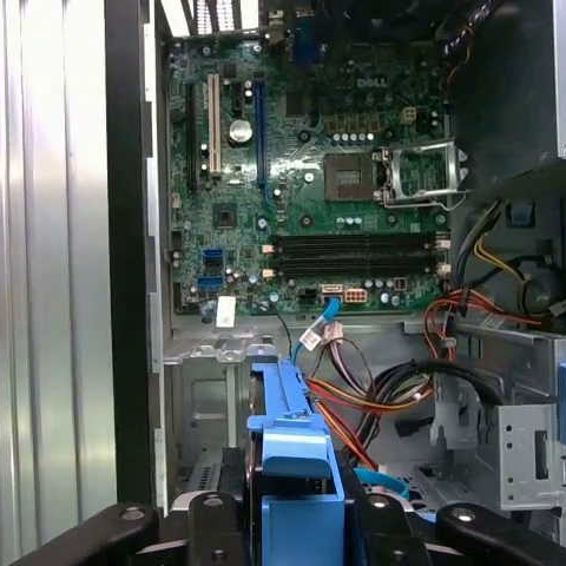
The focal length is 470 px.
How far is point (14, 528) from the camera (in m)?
0.430
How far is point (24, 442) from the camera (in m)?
0.429
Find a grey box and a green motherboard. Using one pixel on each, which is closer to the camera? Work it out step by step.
Grey box: pixel (521, 91), depth ≈ 30.3 cm
Green motherboard: pixel (283, 226), depth ≈ 41.0 cm
Depths: 30.3 < 41.0
Closer to the camera: grey box
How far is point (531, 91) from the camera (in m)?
0.293
